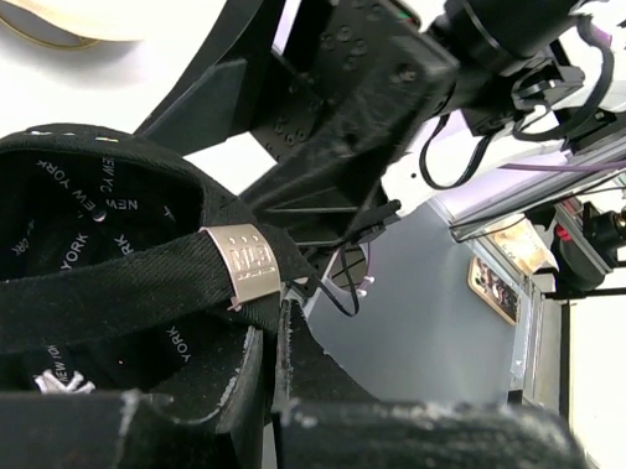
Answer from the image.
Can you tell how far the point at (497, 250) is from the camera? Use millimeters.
1016 millimetres
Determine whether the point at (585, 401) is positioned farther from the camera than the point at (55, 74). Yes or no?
Yes
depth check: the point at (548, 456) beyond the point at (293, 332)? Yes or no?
No
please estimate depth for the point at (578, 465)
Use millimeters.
31 millimetres
